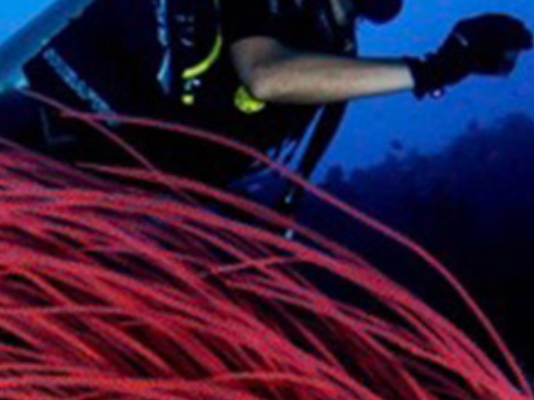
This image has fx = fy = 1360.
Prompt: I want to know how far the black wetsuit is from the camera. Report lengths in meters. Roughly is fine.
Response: 2.1 metres

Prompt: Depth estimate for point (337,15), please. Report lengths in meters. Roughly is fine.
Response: 2.1 metres

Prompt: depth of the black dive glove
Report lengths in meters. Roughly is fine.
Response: 1.9 metres

